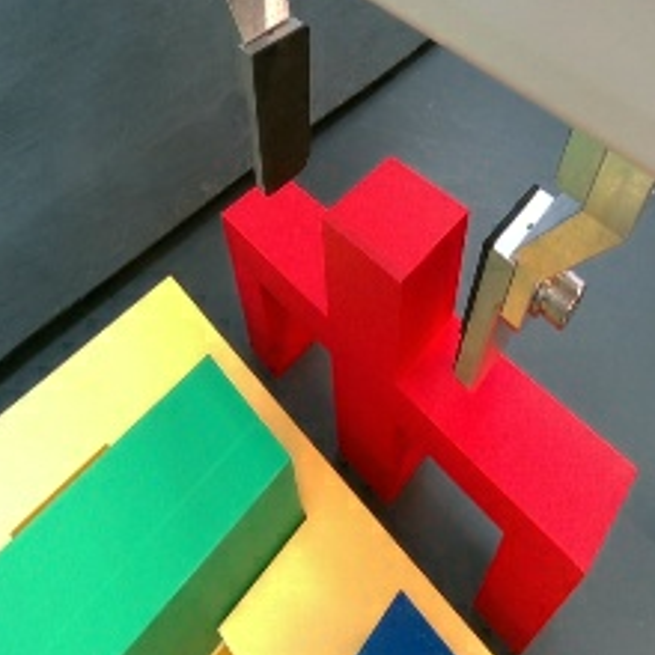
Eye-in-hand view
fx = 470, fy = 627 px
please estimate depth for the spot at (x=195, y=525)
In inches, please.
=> 4.4 in or so.
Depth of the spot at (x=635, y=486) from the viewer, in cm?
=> Maybe 19.0 cm.
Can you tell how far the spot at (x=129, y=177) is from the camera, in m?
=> Roughly 0.267 m.
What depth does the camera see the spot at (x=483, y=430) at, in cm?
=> The depth is 13.3 cm.
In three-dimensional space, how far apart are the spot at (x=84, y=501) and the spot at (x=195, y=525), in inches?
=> Looks like 1.1 in.
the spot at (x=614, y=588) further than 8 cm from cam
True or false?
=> true
